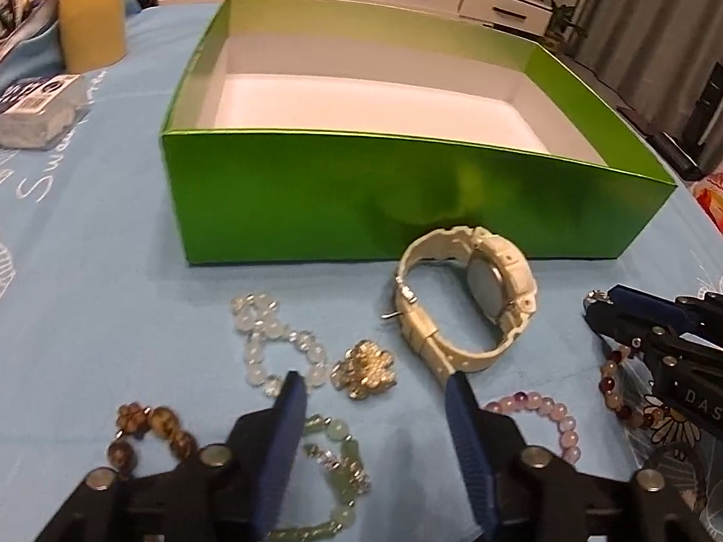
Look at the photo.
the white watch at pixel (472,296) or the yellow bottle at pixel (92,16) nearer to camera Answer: the white watch
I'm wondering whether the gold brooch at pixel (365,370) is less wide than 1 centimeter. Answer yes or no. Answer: no
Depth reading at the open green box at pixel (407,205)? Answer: 17.0 centimeters
